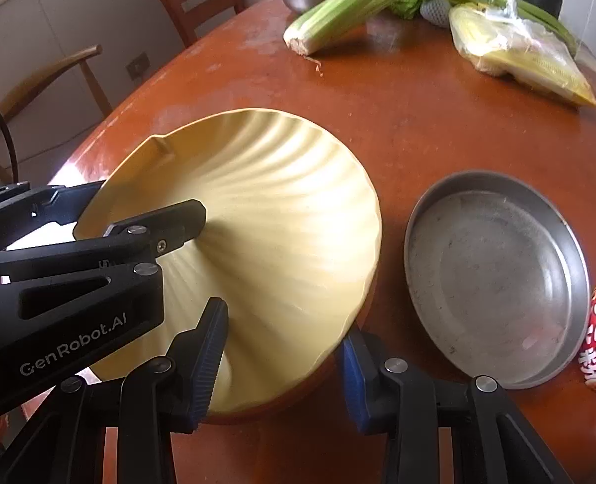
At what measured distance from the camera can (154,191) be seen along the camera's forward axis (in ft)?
0.518

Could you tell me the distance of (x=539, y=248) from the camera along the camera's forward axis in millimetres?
164

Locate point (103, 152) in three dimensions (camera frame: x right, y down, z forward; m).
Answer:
(-0.189, -0.086, 0.247)

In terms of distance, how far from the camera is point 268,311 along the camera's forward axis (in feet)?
0.390

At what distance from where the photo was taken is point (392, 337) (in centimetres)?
15.2

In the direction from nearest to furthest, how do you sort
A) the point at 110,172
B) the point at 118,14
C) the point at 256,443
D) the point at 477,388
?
the point at 477,388 < the point at 256,443 < the point at 110,172 < the point at 118,14

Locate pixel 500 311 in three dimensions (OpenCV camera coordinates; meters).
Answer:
(0.121, 0.042, 0.151)

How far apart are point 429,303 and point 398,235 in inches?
1.85

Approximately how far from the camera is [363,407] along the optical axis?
0.230 feet

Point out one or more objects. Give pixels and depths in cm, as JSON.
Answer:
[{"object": "shallow metal pan", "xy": [493, 279], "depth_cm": 16.1}]

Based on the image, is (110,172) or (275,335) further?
(110,172)

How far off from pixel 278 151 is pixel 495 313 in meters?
0.156

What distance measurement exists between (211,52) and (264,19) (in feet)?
0.435

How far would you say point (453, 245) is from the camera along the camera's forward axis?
0.571 ft

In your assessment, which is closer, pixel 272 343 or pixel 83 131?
pixel 272 343

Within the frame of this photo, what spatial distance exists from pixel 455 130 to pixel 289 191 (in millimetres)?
179

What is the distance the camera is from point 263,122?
15.6 cm

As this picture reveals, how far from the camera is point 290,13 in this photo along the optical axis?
0.398 metres
